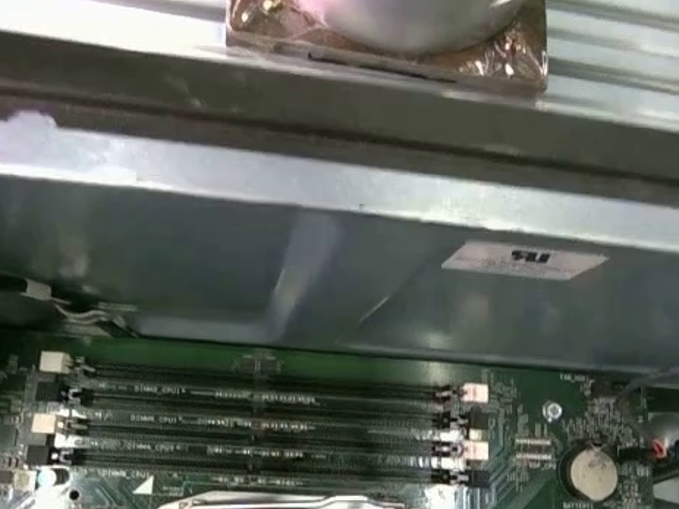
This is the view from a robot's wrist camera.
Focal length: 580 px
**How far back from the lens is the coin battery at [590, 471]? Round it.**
22cm.

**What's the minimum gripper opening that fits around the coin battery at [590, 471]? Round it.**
2cm.

